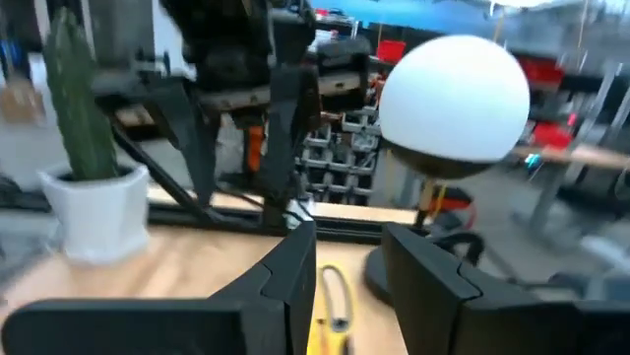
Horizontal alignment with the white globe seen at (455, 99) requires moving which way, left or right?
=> right
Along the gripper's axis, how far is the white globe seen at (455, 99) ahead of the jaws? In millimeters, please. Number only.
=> 306
